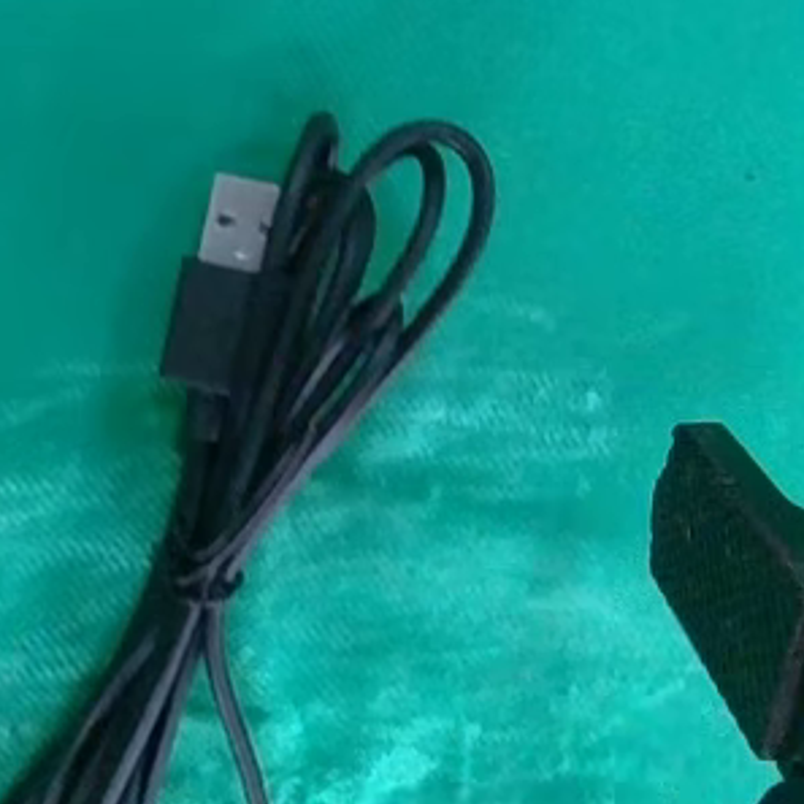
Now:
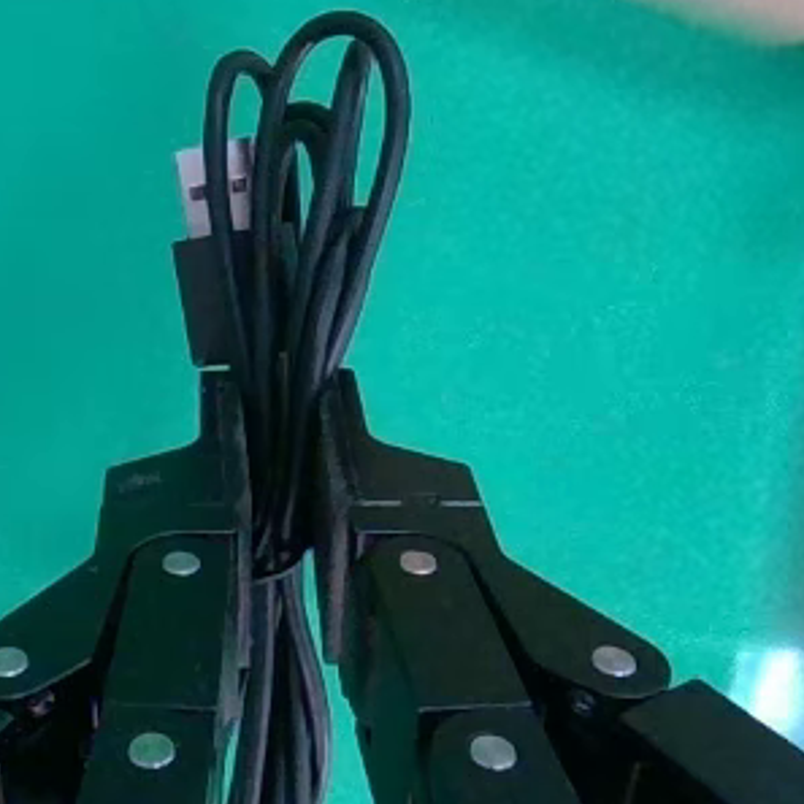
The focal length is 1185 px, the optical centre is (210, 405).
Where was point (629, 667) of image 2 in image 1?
on the gripper
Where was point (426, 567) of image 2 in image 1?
on the gripper
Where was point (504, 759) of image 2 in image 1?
on the gripper
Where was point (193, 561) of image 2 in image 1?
on the gripper
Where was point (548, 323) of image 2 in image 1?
out of view
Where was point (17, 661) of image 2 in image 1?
on the gripper
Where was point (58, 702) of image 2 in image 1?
on the gripper
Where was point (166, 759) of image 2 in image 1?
on the gripper
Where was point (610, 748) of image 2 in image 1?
on the gripper
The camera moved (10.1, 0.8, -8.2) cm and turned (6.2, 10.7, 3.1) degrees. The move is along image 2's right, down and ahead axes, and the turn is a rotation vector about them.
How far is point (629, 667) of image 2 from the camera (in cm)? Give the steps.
In image 1: it moves with the camera, so can't triangulate
Depth by eye ≈ 9.9 cm
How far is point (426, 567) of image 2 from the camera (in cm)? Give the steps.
In image 1: it moves with the camera, so can't triangulate
Depth by eye ≈ 11.3 cm
